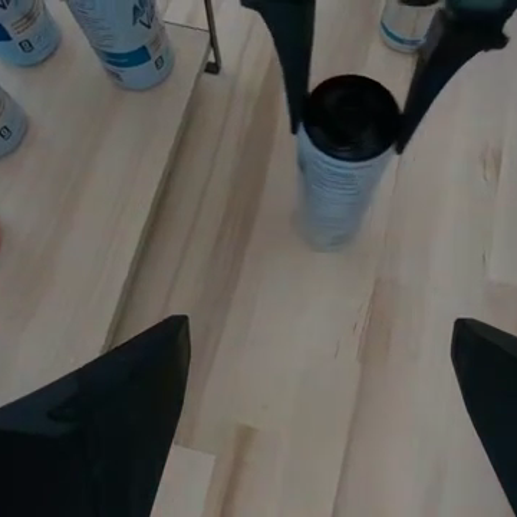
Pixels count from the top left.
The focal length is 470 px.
gripper nearer the white-and-blue beverage can near [351, 117] vs the white-and-blue canned beverage near [121, 23] = the white-and-blue beverage can
